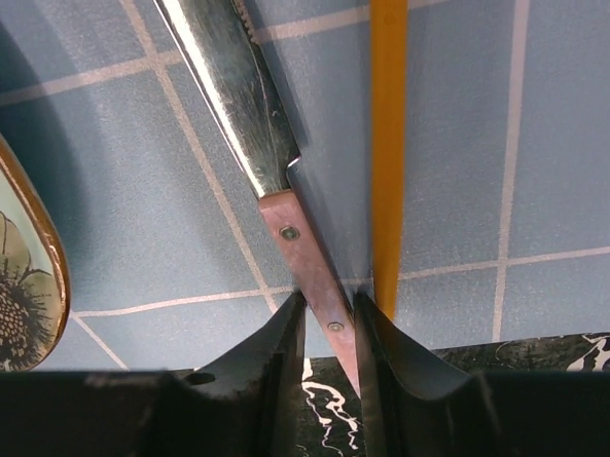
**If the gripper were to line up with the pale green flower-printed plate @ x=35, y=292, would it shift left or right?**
left

